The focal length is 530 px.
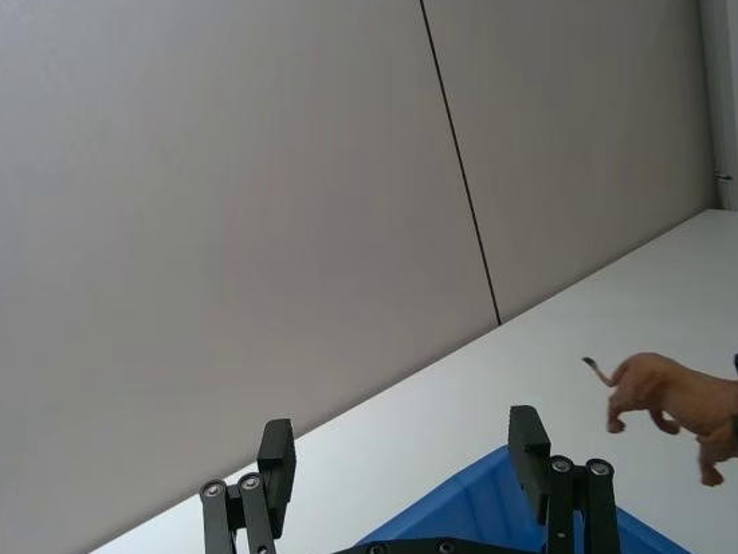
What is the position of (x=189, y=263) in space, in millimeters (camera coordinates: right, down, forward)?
(-168, -13, 496)

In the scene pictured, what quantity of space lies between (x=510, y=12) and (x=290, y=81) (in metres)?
0.28

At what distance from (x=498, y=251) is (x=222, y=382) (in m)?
0.36

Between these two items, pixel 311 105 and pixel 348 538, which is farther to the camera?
pixel 311 105

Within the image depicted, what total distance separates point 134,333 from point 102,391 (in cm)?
5.9

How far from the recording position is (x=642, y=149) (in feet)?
2.38

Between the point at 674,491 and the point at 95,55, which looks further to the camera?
the point at 95,55

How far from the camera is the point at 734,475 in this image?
378mm

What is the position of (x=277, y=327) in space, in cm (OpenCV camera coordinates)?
(-9.4, 5.2, 54.6)

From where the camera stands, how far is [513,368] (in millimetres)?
574

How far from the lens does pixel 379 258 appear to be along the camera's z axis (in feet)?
1.91

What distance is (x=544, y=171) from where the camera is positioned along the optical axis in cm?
65.9

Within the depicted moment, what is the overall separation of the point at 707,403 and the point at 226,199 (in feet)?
1.34

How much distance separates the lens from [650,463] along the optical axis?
41.0 cm

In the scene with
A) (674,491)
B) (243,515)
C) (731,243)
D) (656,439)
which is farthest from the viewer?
(731,243)

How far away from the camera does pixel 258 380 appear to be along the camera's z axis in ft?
1.80

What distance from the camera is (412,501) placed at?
1.461 ft

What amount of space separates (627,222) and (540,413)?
0.38 m

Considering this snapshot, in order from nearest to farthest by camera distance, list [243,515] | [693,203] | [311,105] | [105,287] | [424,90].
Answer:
[243,515] → [105,287] → [311,105] → [424,90] → [693,203]

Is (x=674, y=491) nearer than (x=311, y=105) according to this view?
Yes

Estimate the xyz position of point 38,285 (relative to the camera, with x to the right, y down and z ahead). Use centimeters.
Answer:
(-27.9, 0.7, 44.5)

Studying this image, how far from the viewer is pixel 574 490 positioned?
0.16m

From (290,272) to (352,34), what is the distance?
0.25 m
